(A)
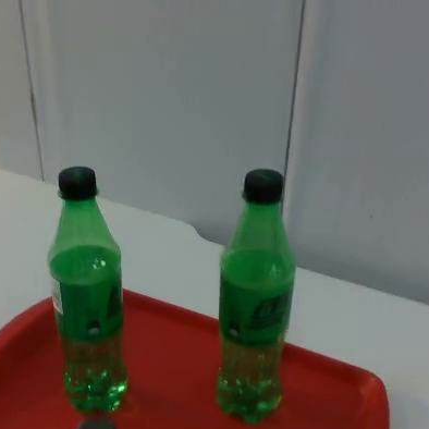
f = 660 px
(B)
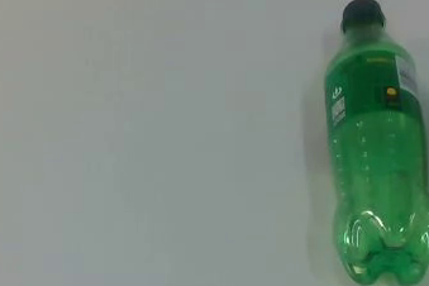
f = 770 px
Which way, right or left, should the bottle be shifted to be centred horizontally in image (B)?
left
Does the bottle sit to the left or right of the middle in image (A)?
left
